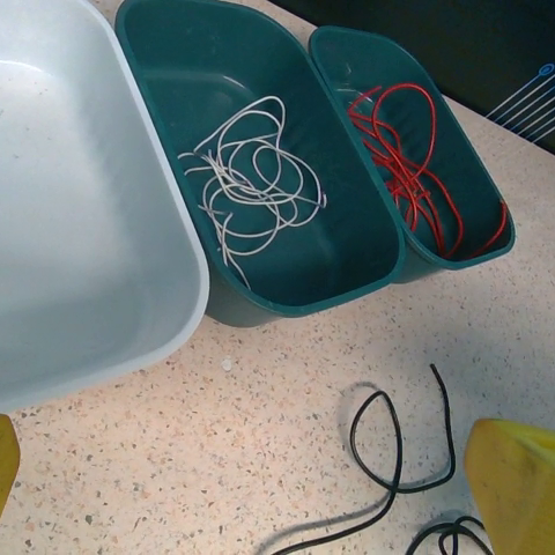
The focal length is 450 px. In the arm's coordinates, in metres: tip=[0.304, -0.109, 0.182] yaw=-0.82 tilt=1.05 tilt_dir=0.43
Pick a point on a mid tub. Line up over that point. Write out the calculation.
Mid tub: pixel (170, 81)
Going straight down, the gripper lands at: (77, 485)
Gap right in the image ≈ 0.020 m
Gap up in the image ≈ 0.300 m
Image right, in the arm's axes = (cos(yaw), sin(yaw)) = (cos(-0.82), sin(-0.82)) = (0.682, -0.731)
Image up, in the arm's axes = (-sin(yaw), cos(yaw)) = (0.731, 0.682)
Move = gap right × image right + gap up × image up = 0.020 × (0.682, -0.731) + 0.300 × (0.731, 0.682) = (0.233, 0.190) m
Goal = tip + move = (0.304, -0.109) + (0.233, 0.190) = (0.537, 0.081) m
Distance to move = √(0.233² + 0.190²) = 0.301 m
Lined up before the move (within 0.02 m)? 0.301 ≥ 0.02, so no
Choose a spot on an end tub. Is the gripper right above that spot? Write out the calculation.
End tub: pixel (343, 59)
Going straight down, the gripper lands at: (77, 485)
Gap right in the image ≈ 0.182 m
Gap up in the image ≈ 0.388 m
Image right, in the arm's axes = (cos(yaw), sin(yaw)) = (cos(-0.82), sin(-0.82)) = (0.682, -0.731)
Image up, in the arm's axes = (-sin(yaw), cos(yaw)) = (0.731, 0.682)
Move = gap right × image right + gap up × image up = 0.182 × (0.682, -0.731) + 0.388 × (0.731, 0.682) = (0.408, 0.132) m
Goal = tip + move = (0.304, -0.109) + (0.408, 0.132) = (0.712, 0.023) m
Distance to move = √(0.408² + 0.132²) = 0.429 m
Lined up (within 0.02 m)? 0.429 ≥ 0.02, so no
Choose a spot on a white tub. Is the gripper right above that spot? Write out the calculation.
White tub: pixel (4, 208)
Going straight down, the gripper lands at: (77, 485)
Gap right in the image ≈ -0.067 m
Gap up in the image ≈ 0.145 m
Image right, in the arm's axes = (cos(yaw), sin(yaw)) = (cos(-0.82), sin(-0.82)) = (0.682, -0.731)
Image up, in the arm's axes = (-sin(yaw), cos(yaw)) = (0.731, 0.682)
Move = gap right × image right + gap up × image up = -0.067 × (0.682, -0.731) + 0.145 × (0.731, 0.682) = (0.060, 0.148) m
Goal = tip + move = (0.304, -0.109) + (0.060, 0.148) = (0.364, 0.039) m
Distance to move = √(0.060² + 0.148²) = 0.160 m
Lined up (within 0.02 m)? 0.160 ≥ 0.02, so no
